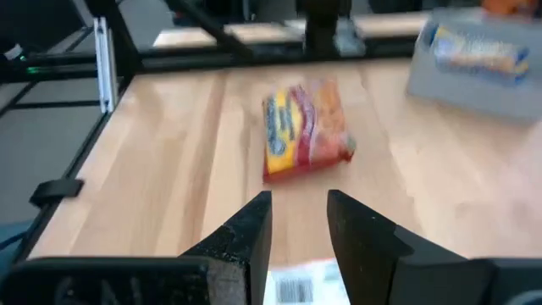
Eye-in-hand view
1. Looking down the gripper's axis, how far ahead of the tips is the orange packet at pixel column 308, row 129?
0.225 metres
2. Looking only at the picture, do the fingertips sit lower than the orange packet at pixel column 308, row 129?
Yes
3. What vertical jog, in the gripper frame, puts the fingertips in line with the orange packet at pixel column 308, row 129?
Down by 0.031 metres
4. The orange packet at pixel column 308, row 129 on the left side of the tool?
No
